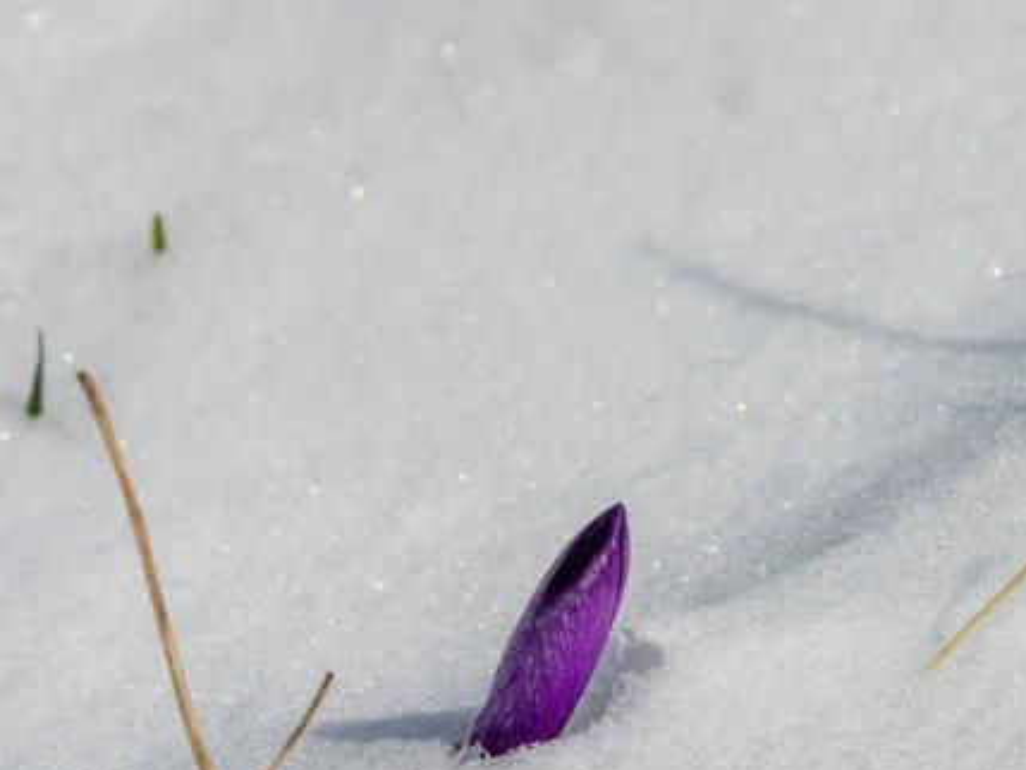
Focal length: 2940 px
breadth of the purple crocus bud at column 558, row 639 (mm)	11
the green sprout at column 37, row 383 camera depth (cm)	46.4
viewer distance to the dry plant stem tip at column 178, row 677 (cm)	34.4
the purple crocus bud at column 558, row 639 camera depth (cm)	38.4
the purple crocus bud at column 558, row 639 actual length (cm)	3.7
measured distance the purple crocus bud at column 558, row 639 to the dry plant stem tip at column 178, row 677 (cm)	6.0
